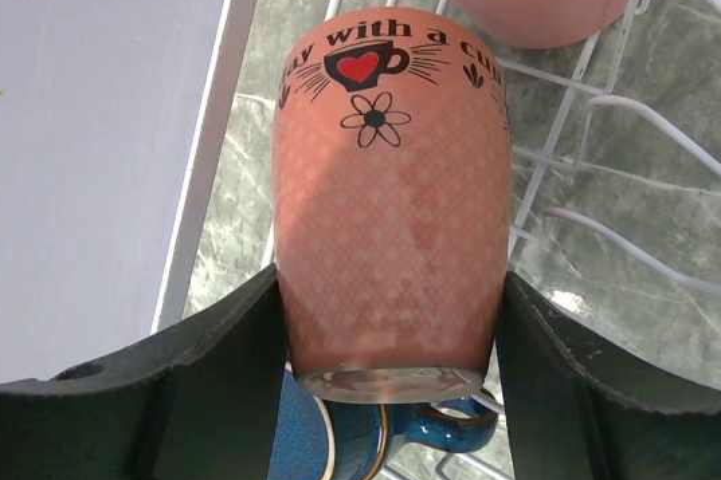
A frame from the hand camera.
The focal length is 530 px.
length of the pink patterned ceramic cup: 9.9 cm
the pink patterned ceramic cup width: 5.7 cm
